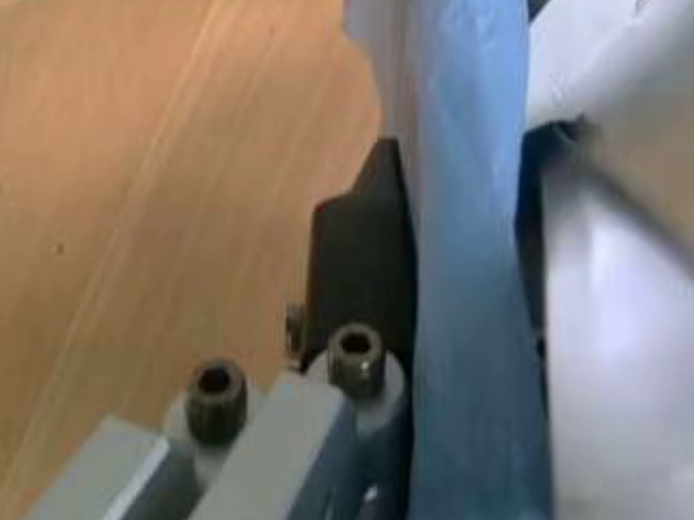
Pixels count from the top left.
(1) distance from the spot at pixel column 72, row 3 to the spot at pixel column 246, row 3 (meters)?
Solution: 0.123
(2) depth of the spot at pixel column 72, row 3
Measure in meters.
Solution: 0.485
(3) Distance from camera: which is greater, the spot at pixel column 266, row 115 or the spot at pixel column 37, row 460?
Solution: spot at pixel column 266, row 115
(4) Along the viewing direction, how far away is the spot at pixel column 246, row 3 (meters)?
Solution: 0.505
